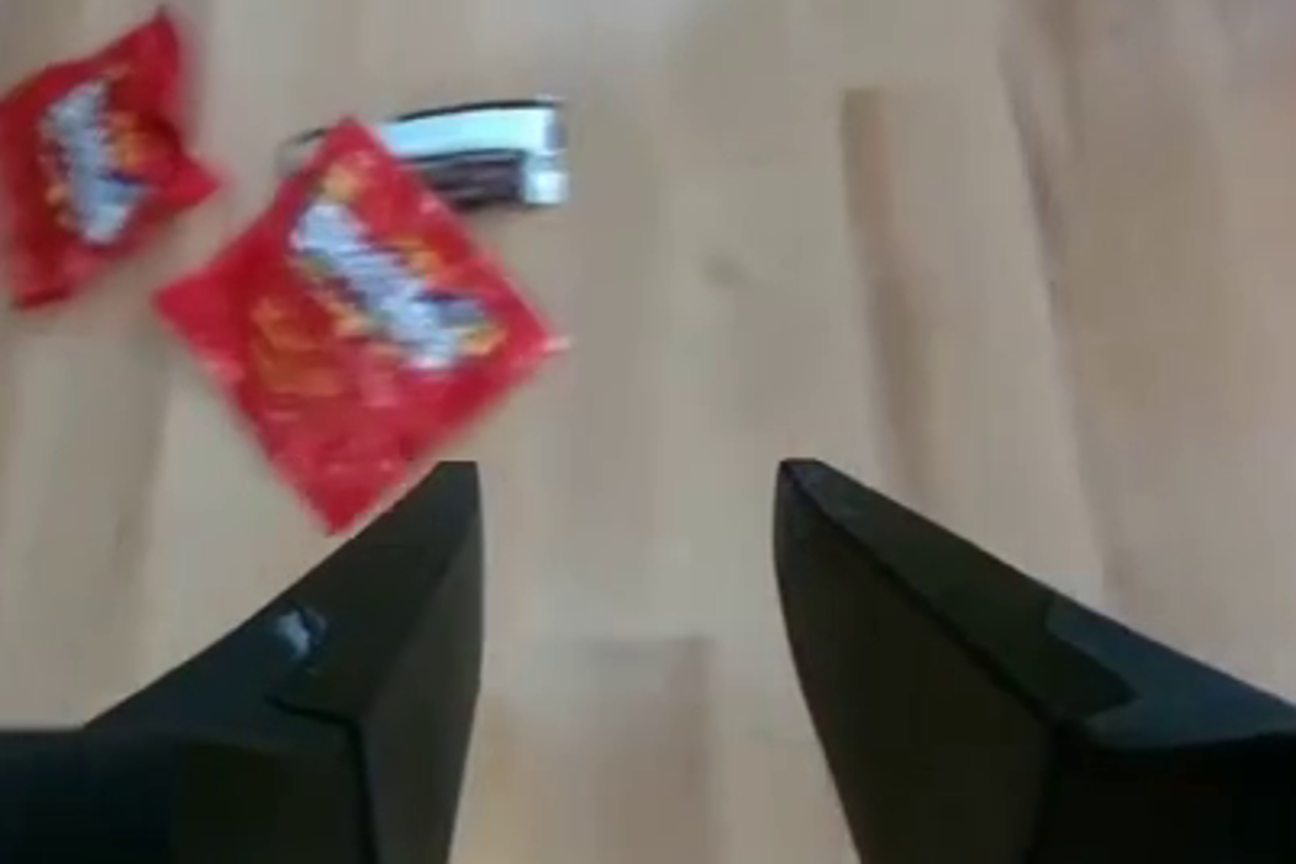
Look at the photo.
The red pack at (98, 172) is at a depth of 277mm.
The estimated width of the red candy packet at (356, 324) is 72mm.
